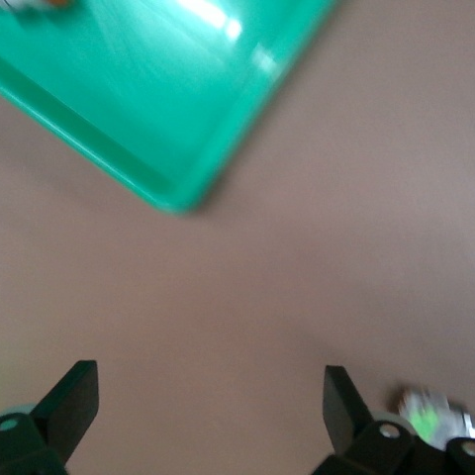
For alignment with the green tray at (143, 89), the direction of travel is left.
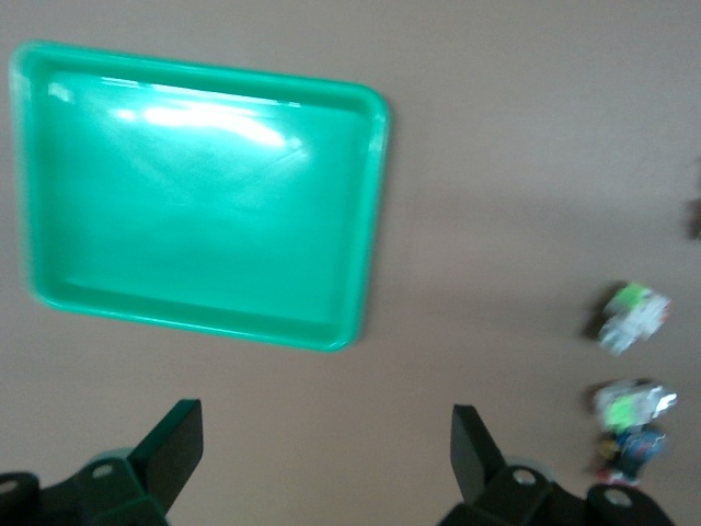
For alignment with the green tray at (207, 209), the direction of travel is left.
